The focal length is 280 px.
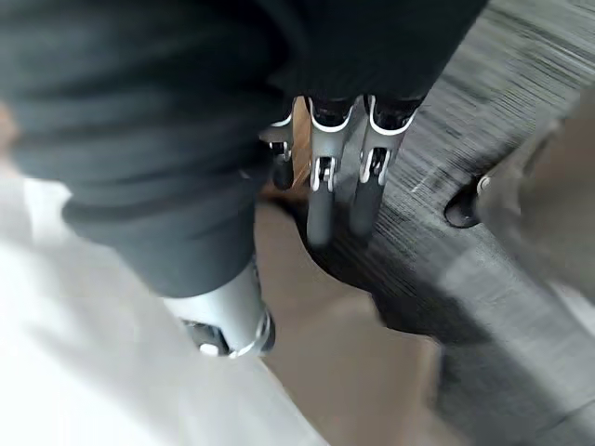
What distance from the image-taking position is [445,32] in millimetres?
62

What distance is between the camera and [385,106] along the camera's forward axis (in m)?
0.10

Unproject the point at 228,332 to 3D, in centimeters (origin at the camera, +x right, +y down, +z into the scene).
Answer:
(-2.6, 4.2, 12.0)

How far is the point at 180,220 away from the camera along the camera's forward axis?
73mm

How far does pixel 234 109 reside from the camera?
60mm

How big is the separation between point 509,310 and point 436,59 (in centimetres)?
71.8

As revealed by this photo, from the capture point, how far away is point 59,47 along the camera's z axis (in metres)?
0.04

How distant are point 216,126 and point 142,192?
2.4 centimetres

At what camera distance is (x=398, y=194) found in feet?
2.29

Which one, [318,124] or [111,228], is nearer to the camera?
[111,228]

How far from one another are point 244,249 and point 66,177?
0.167 ft

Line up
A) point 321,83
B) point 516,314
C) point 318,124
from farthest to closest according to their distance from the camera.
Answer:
point 516,314
point 318,124
point 321,83

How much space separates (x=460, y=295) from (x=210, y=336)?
675 mm

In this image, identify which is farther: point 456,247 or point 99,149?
point 456,247

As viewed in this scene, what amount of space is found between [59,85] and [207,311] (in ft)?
0.26

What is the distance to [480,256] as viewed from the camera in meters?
0.62

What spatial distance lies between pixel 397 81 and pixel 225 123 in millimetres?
47

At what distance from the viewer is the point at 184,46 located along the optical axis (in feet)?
0.16

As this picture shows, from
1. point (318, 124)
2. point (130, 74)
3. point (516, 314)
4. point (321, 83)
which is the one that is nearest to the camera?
point (130, 74)

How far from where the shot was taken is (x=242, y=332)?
132mm

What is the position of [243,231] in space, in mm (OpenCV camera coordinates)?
(-15, -1, 90)

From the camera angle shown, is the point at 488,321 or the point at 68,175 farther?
the point at 488,321

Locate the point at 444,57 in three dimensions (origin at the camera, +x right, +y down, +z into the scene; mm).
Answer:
(38, -44, 70)
